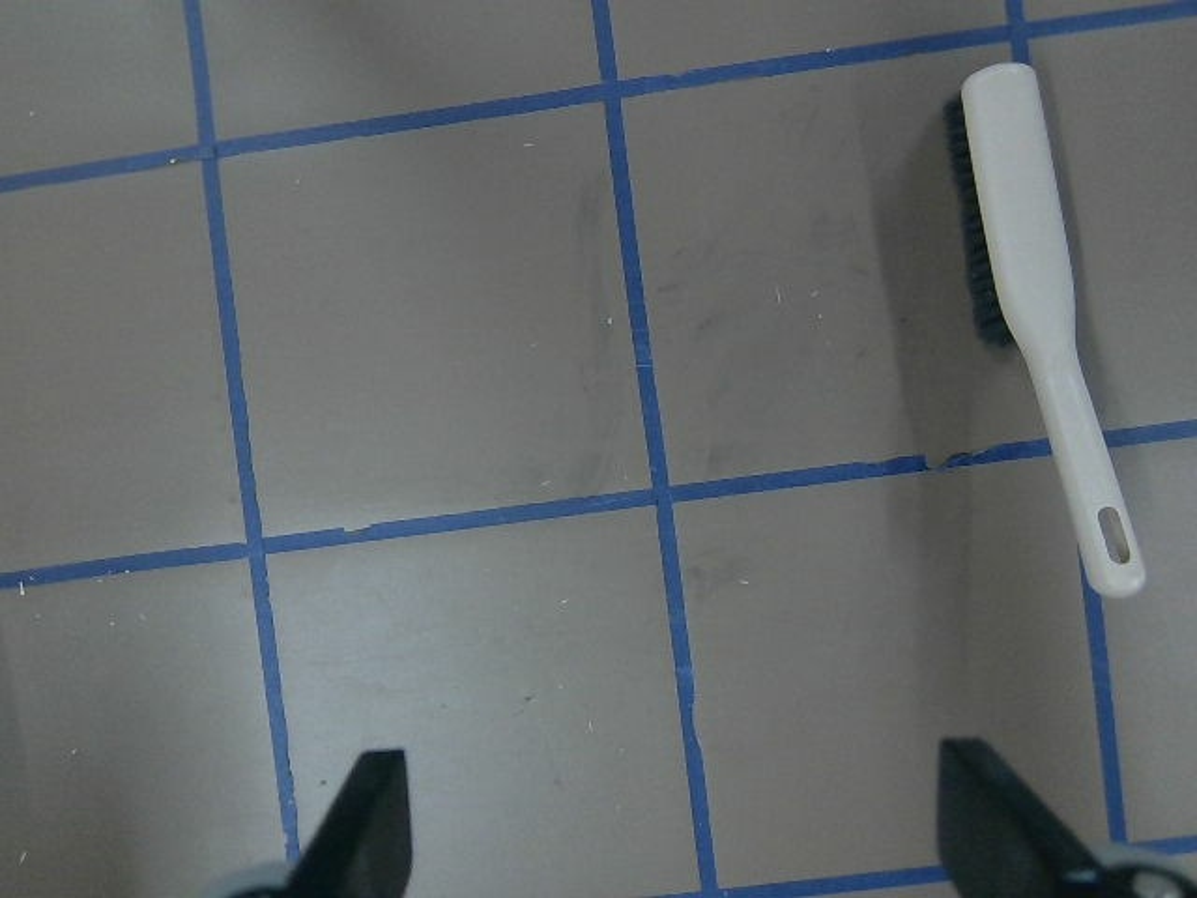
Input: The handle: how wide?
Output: Roughly 23 mm.
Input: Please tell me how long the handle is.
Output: Roughly 123 mm.
